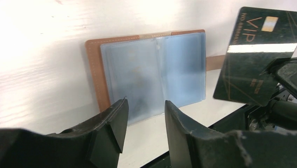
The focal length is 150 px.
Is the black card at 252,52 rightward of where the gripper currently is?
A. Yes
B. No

A. Yes

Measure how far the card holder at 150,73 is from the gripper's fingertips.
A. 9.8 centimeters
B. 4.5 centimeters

B. 4.5 centimeters

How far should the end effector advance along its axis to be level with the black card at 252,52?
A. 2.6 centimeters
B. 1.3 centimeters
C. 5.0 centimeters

A. 2.6 centimeters

